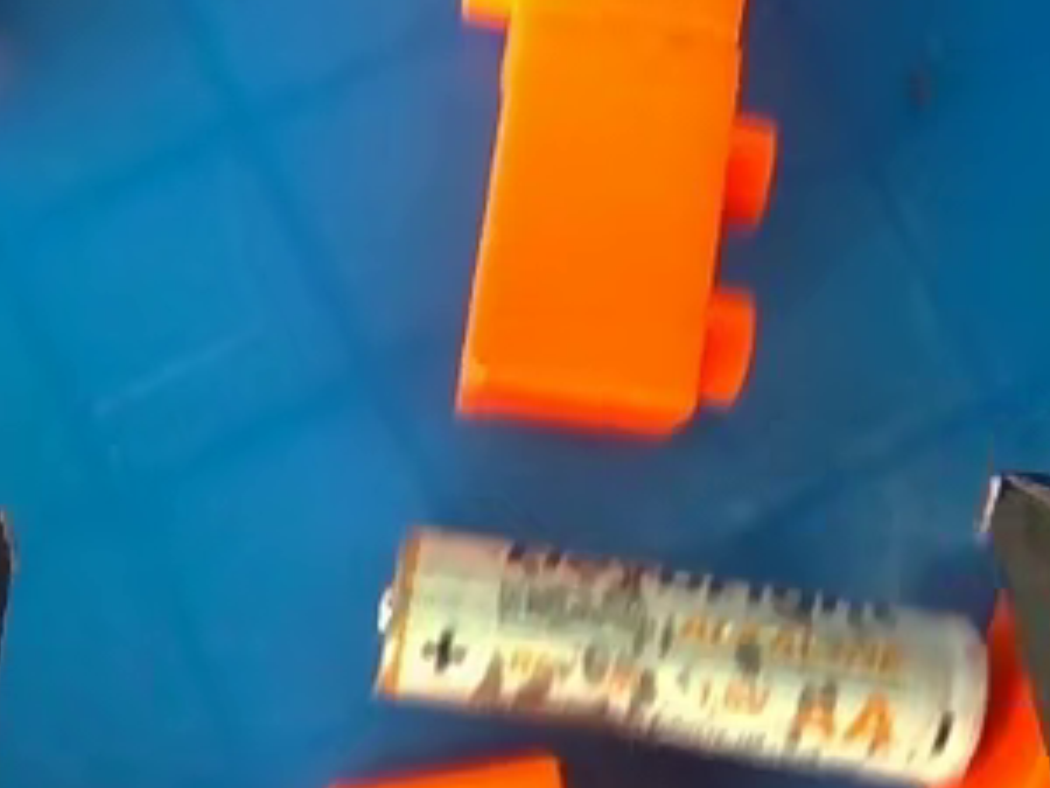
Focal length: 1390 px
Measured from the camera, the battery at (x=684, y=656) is 0.106 m away.
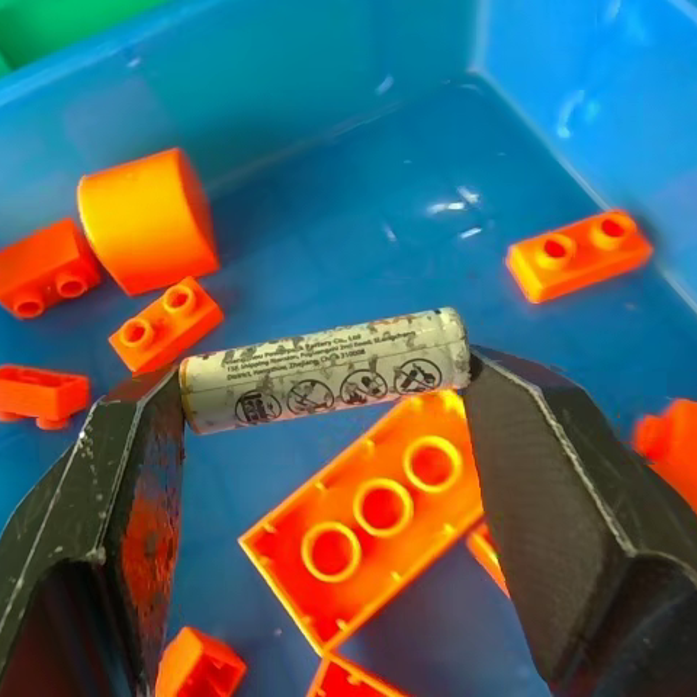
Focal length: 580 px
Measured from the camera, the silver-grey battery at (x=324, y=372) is 0.095 m away.
